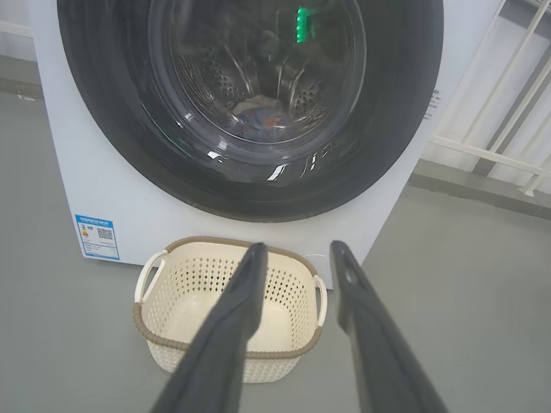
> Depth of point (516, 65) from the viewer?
107.1 centimetres
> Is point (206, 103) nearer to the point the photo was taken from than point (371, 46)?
No
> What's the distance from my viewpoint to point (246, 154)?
46.2 centimetres
